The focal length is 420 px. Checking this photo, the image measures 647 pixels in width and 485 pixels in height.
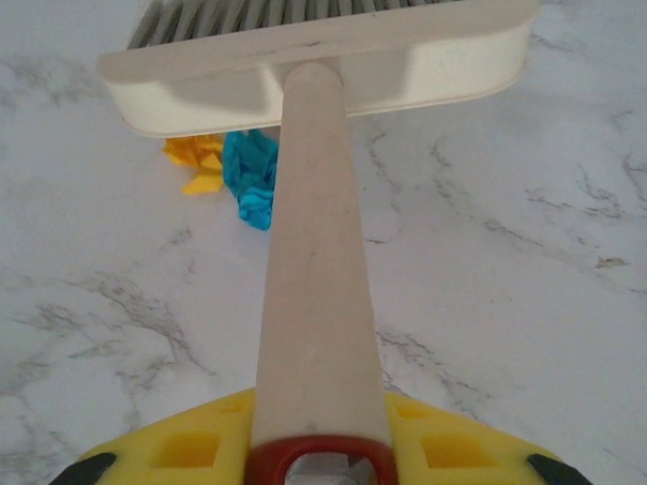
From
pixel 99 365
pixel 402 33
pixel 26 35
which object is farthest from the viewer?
pixel 26 35

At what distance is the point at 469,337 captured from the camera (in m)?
0.204

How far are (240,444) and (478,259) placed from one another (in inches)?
6.98

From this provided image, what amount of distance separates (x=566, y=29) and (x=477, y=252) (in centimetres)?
15.9

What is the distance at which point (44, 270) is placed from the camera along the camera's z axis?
0.774 ft

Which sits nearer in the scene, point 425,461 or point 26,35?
point 425,461

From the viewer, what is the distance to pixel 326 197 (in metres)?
0.098

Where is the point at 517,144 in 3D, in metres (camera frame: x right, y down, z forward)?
(0.109, -0.055, 0.237)

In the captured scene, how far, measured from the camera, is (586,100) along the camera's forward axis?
0.243 metres

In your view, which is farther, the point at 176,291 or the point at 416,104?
the point at 176,291

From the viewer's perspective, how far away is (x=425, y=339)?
0.673 ft

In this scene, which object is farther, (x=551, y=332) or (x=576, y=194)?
(x=576, y=194)

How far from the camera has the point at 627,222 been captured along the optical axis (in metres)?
0.216

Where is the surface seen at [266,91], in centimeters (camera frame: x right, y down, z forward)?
(-2.0, -5.3, 14.7)

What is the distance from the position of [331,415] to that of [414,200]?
177 millimetres

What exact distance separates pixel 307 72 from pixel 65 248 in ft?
0.611

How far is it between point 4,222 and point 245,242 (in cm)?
15.0

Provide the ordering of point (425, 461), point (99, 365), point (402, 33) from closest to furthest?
1. point (425, 461)
2. point (402, 33)
3. point (99, 365)

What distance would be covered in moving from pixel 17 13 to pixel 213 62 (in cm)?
27.0

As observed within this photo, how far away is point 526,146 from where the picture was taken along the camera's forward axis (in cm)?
23.6

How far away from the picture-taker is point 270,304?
85 millimetres

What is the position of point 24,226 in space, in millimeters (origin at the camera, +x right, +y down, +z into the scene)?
(-178, -10, 247)

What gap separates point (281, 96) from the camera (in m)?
0.148
